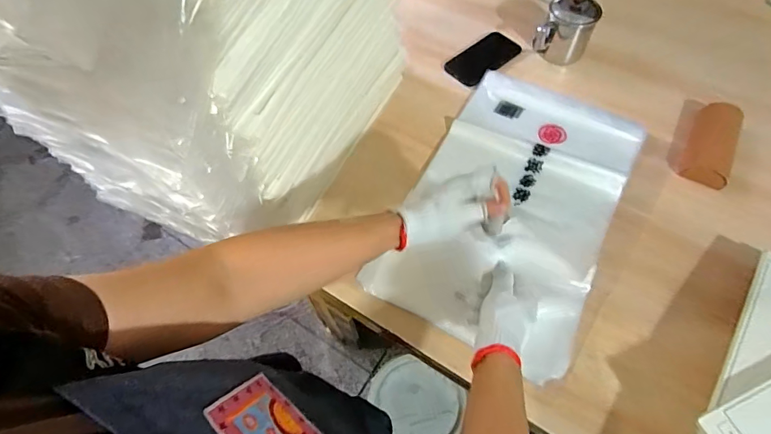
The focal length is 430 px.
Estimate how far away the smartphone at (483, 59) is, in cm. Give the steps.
Opposite edges: (454, 78), (510, 38)
True size across the view ~ 13.4 cm
Apparent size = sqrt((510 - 454)**2 + (78 - 38)**2) = 69 px
Depth = focal length * true size / apparent size = 430 * 13.4 / 69 = 83.5 cm
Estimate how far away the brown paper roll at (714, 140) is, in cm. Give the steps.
Opposite edges: (723, 102), (701, 184)
True size across the view ~ 13.8 cm
Apparent size = sqrt((723 - 701)**2 + (184 - 102)**2) = 85 px
Depth = focal length * true size / apparent size = 430 * 13.8 / 85 = 69.8 cm
